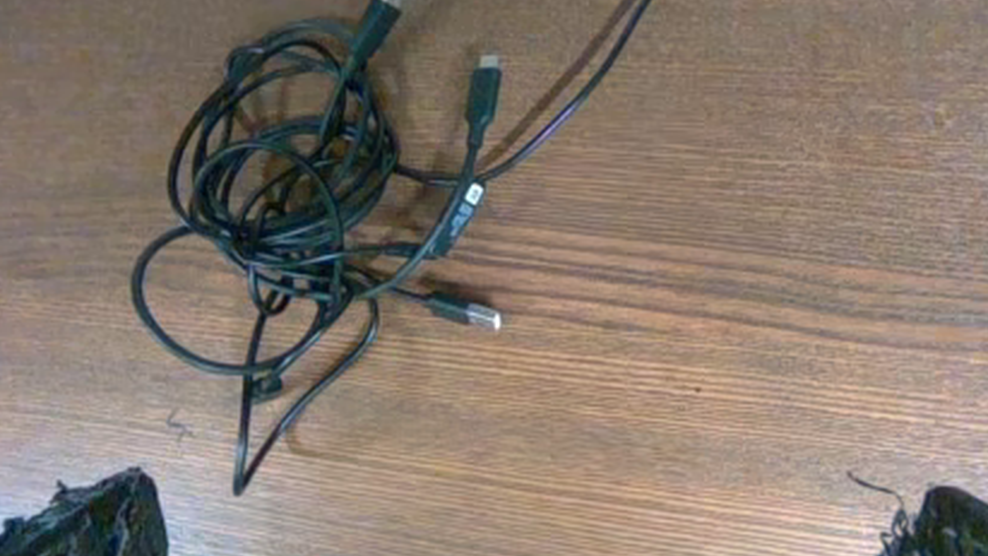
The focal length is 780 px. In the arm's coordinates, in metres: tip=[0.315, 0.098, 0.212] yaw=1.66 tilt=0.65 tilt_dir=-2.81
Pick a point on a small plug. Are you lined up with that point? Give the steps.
Small plug: pixel (445, 306)
Where the gripper would land if lowered vertically: (644, 430)
Error right in the picture ~ -0.080 m
Error up in the picture ~ 0.049 m
Picture right, in the arm's axes = (cos(yaw), sin(yaw)) = (cos(1.66), sin(1.66)) = (-0.089, 0.996)
Picture up, in the arm's axes = (-sin(yaw), cos(yaw)) = (-0.996, -0.089)
Move = error right * picture right + error up * picture up = -0.080 * (-0.089, 0.996) + 0.049 * (-0.996, -0.089) = (-0.042, -0.084) m
New position = tip + move = (0.315, 0.098) + (-0.042, -0.084) = (0.273, 0.014) m
Distance to move = sqrt((-0.042)**2 + (-0.084)**2) = 0.094 m
Lined up (within 0.02 m)? 0.094 >= 0.02, so no
